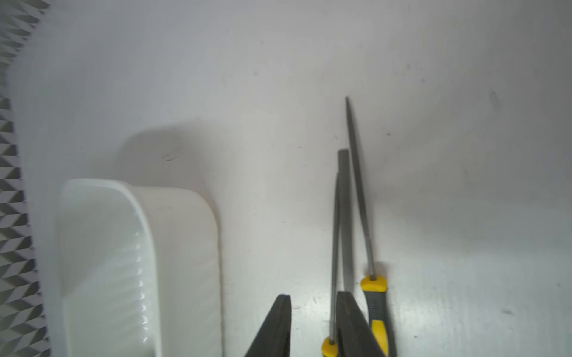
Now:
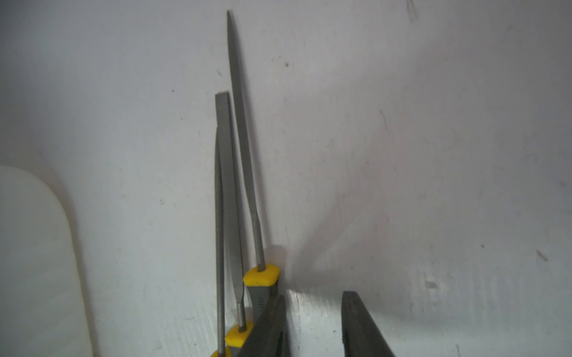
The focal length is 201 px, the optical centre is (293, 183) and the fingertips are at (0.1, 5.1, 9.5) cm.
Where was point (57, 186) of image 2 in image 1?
[212, 204]
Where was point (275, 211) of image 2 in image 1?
[382, 235]
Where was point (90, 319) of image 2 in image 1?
[222, 297]
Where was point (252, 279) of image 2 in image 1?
[369, 285]
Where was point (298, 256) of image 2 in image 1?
[400, 272]
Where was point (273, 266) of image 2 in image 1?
[381, 277]
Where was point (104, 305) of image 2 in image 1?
[232, 289]
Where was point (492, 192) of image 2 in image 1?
out of view
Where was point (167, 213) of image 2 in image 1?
[289, 228]
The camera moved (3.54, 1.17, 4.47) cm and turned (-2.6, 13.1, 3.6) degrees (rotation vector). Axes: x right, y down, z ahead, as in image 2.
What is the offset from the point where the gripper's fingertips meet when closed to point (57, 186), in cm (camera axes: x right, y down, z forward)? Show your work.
Same point in image 1: (212, 204)
Lens distortion: small
With the camera's turn undone = (212, 204) rotated by (2.6, -13.1, -3.6) degrees = (154, 204)
Disparity in x = 154 − 57 = 97 px
Pixels from centre = 154 − 293 = -139 px
Depth = (focal length × move right − pixels from centre × move ahead) ÷ disparity = (201 × 3.54 − (-139) × 4.47) ÷ 97 = (711.54 − (-621.33)) ÷ 97 = 1332.87 ÷ 97 = 13.7 cm
Right of the camera = (x − centre x) × depth ÷ focal length = (57 − 293) × 13.7 ÷ 201 = -16.1 cm
Down from the camera = (y − centre y) × depth ÷ focal length = (186 − 183) × 13.7 ÷ 201 = 0.2 cm
From the fingertips = (right, down, depth) − fingertips = (-16.1, 0.2, 13.7) − (0.1, 5.1, 9.5) = (-16.2, -4.9, 4.2) cm
If I closed now, would that point be between the fingertips? no
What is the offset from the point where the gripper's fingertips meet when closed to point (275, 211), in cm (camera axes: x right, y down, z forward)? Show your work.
Same point in image 1: (382, 235)
Lens distortion: small
With the camera's turn undone = (382, 235) rotated by (2.6, -13.1, -3.6) degrees = (333, 218)
Disparity in x = 333 − 275 = 58 px
Pixels from centre = 333 − 293 = 40 px
Depth = (focal length × move right − pixels from centre × move ahead) ÷ disparity = (201 × 3.54 − 40 × 4.47) ÷ 58 = (711.54 − 178.8) ÷ 58 = 532.74 ÷ 58 = 9.2 cm
Right of the camera = (x − centre x) × depth ÷ focal length = (275 − 293) × 9.2 ÷ 201 = -0.8 cm
Down from the camera = (y − centre y) × depth ÷ focal length = (211 − 183) × 9.2 ÷ 201 = 1.3 cm
From the fingertips = (right, down, depth) − fingertips = (-0.8, 1.3, 9.2) − (0.1, 5.1, 9.5) = (-0.9, -3.8, -0.3) cm
If I closed now, would that point be between the fingertips? no
